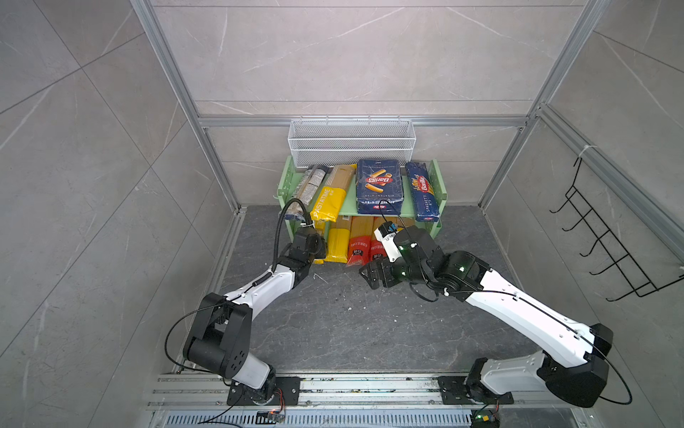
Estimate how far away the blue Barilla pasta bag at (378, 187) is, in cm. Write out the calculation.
Real size ≈ 14.7 cm
Edge pixels: (355, 187), (402, 187)
Apparent size = 402 - 355 = 47 px
Focal length ≈ 260 px
Depth = focal length · real size / apparent size = 260 · 14.7 / 47 = 81.3 cm
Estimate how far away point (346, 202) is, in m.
0.861
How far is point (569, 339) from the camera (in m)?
0.404
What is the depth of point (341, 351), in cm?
82.5
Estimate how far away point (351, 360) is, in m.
0.809
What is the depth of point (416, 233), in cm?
50.5
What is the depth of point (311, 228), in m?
0.778
